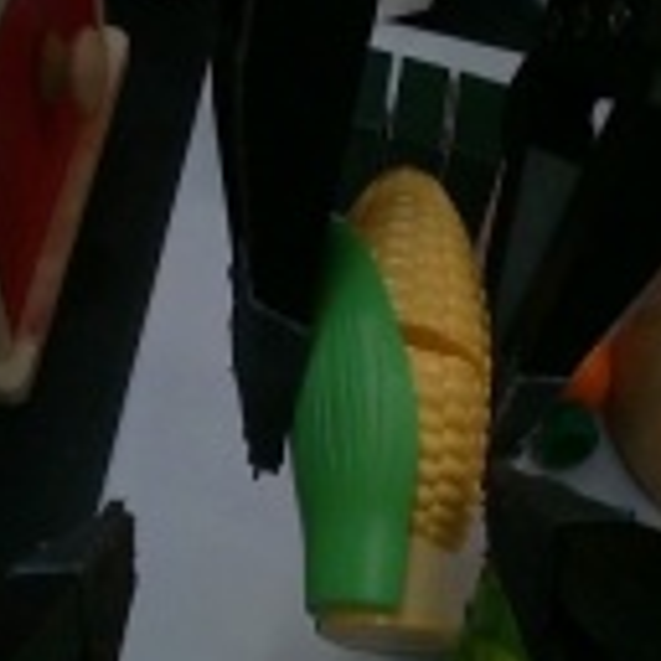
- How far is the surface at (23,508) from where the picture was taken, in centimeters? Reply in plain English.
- From the lens, the surface at (23,508) is about 24.6 centimeters away.
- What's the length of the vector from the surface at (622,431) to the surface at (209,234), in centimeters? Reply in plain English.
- Taking depth into account, the surface at (622,431) and the surface at (209,234) are 15.3 centimeters apart.
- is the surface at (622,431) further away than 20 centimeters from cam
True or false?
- True.
